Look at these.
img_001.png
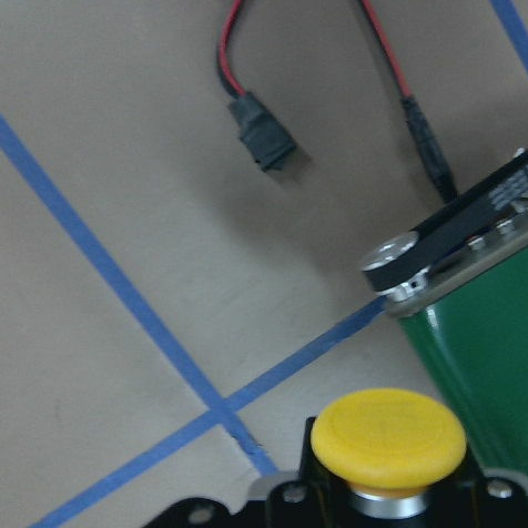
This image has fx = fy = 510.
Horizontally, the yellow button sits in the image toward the right.
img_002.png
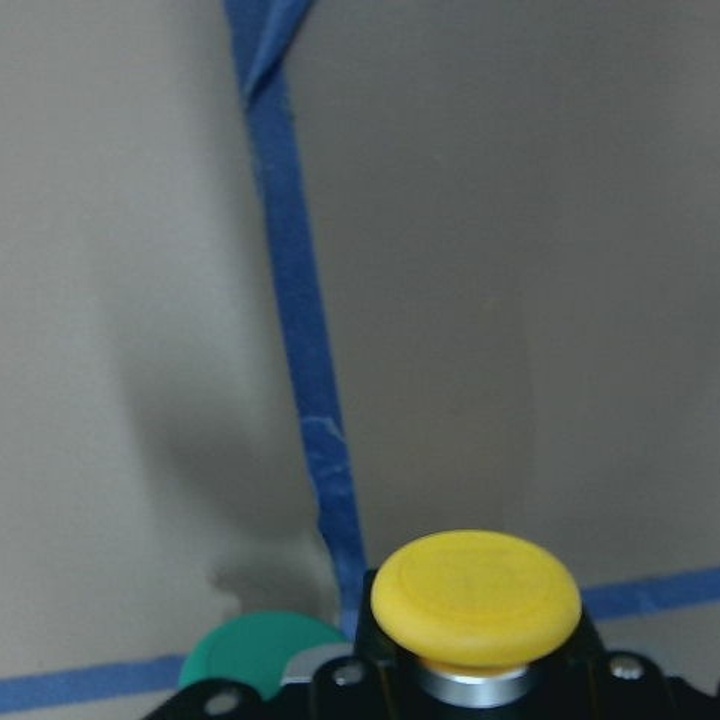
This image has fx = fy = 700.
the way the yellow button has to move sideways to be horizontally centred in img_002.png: left.
